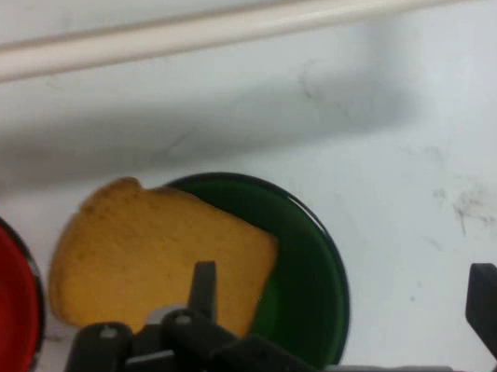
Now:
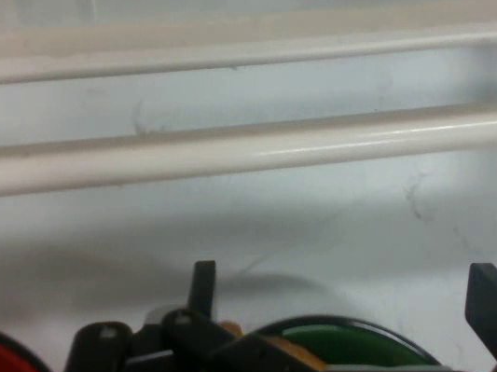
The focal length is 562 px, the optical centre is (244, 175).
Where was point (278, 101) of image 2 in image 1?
[188, 4]
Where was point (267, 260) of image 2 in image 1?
[182, 140]
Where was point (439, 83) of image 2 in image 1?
out of view
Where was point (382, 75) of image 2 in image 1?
out of view
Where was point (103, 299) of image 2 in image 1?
[50, 179]
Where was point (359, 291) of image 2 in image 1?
[257, 159]
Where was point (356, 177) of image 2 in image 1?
[256, 67]
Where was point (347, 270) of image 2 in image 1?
[248, 144]
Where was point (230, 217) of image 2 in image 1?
[150, 107]
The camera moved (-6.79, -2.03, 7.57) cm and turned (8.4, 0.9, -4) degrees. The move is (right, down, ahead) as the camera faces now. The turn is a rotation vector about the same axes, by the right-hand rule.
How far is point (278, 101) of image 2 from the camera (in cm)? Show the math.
Same point in image 1: (188, 4)
Lens distortion: small
With the camera's turn undone = (188, 4) rotated by (-8.4, -0.9, 4) degrees = (190, 87)
Parallax in x = 190 - 278 = -88 px
Pixels from centre = 190 - 244 = -54 px
Depth = (focal length · move right - pixels from centre · move ahead) / parallax = (562 · (-6.79) - (-54) · 7.57) / (-88) = (-3815.98 - (-408.78)) / (-88) = -3407.2 / (-88) = 38.7 cm
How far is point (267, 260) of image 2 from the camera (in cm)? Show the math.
Same point in image 1: (182, 140)
Lens distortion: small
With the camera's turn undone = (182, 140) rotated by (-8.4, -0.9, 4) degrees = (173, 218)
Parallax in x = 173 - 267 = -94 px
Pixels from centre = 173 - 244 = -71 px
Depth = (focal length · move right - pixels from centre · move ahead) / parallax = (562 · (-6.79) - (-71) · 7.57) / (-94) = (-3815.98 - (-537.47)) / (-94) = -3278.51 / (-94) = 34.9 cm
